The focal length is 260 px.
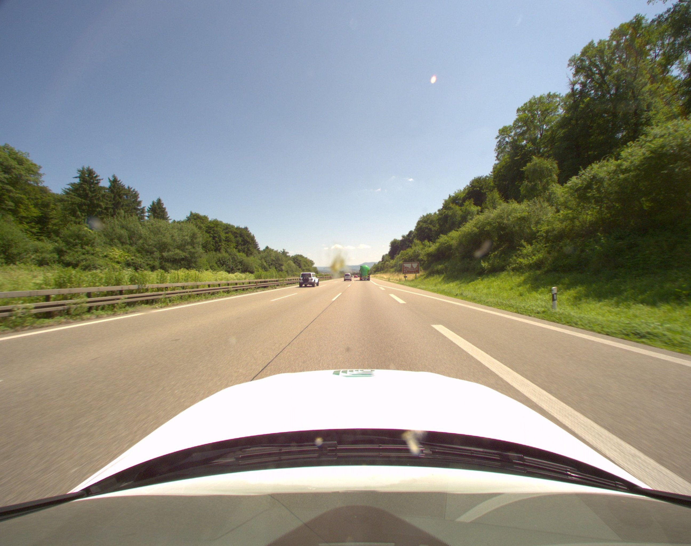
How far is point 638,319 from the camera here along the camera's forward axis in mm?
7514

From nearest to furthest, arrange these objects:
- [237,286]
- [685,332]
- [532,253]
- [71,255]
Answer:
[685,332], [532,253], [237,286], [71,255]

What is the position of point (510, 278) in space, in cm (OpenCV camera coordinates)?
(1122, 53, 1814)

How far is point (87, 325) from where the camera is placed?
8475mm

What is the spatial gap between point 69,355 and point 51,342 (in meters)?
2.00

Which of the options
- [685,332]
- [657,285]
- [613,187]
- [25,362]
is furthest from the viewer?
[613,187]

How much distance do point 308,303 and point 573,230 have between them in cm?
1748

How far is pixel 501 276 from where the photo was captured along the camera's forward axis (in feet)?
65.2

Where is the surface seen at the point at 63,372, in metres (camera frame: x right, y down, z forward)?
(-4.66, 1.62, 4.20)

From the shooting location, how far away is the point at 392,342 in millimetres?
5715

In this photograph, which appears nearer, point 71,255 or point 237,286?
point 237,286

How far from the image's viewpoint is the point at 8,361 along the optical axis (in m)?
4.88

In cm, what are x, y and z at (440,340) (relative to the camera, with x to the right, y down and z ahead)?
(203, 153, 580)

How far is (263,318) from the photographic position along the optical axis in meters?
9.40

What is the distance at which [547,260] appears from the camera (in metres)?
16.8

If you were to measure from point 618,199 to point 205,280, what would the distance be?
25.0 m

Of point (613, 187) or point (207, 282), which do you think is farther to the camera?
point (207, 282)

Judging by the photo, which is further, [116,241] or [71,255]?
[116,241]

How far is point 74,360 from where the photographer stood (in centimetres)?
487

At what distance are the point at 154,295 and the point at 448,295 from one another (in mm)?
17559

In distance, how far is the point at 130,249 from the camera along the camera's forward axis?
4590cm

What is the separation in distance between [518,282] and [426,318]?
462 inches

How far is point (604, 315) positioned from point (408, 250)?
229 feet
